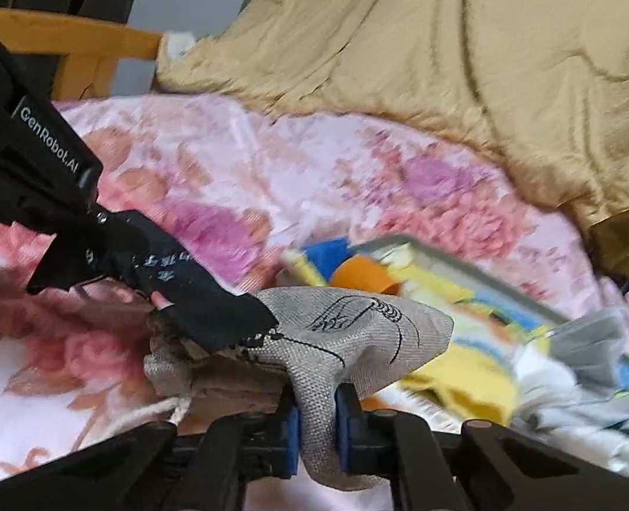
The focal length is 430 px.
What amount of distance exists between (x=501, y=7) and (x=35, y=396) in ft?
3.836

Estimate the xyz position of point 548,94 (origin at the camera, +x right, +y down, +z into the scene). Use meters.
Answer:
(0.546, -0.389, 0.864)

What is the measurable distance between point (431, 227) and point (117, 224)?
1.772ft

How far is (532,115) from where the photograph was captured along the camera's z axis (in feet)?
2.704

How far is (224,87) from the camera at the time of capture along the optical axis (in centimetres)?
75.3

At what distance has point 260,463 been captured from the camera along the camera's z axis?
0.281 feet

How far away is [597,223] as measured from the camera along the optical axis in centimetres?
64.6

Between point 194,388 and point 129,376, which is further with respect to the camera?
point 129,376

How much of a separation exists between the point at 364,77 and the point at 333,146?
8.87 inches

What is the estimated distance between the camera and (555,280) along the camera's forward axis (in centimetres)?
59.1

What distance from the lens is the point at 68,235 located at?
0.180 meters

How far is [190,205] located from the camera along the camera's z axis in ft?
1.253

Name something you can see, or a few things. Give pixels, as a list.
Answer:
- grey linen pouch [341,334]

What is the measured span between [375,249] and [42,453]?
39.6cm

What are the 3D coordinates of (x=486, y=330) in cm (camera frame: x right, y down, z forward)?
(12.2, 5.1, 28.7)

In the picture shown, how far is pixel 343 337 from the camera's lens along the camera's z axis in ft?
0.444

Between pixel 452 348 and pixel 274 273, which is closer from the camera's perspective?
pixel 452 348

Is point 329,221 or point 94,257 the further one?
point 329,221
